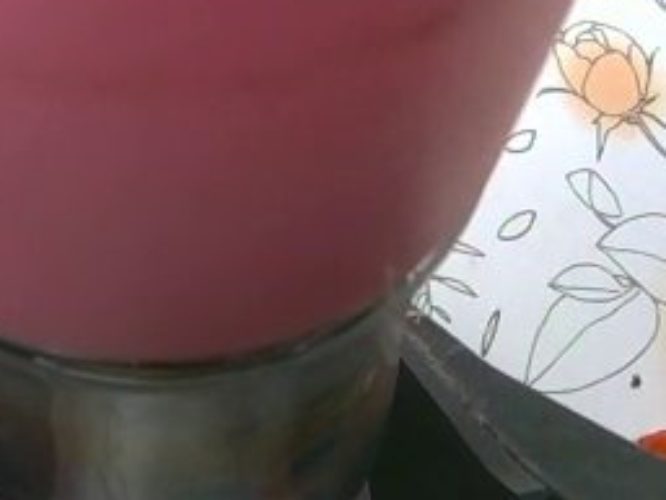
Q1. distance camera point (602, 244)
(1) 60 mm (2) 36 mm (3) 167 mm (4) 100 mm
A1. 3

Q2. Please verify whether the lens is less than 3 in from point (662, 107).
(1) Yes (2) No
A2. 2

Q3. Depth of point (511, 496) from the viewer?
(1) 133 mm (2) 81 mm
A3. 2

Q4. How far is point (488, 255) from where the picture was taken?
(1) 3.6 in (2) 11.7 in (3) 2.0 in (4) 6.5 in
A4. 4

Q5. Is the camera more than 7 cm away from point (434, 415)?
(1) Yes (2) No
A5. 1

